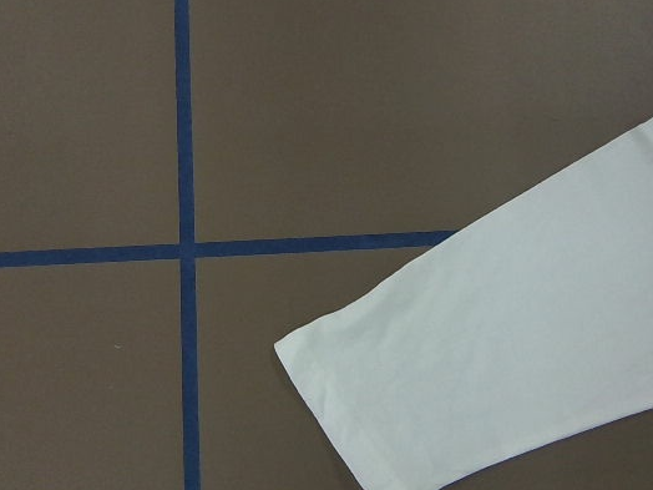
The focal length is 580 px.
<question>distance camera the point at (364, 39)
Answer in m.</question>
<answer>0.406 metres</answer>
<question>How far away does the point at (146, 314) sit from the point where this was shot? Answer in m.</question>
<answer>0.378 metres</answer>
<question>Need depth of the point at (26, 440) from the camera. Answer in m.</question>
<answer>0.366 metres</answer>
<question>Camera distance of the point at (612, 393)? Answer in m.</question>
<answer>0.379 metres</answer>
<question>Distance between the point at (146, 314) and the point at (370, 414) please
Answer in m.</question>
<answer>0.158 metres</answer>
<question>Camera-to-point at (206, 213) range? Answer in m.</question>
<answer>0.388 metres</answer>
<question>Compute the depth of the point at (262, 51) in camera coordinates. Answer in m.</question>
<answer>0.403 metres</answer>
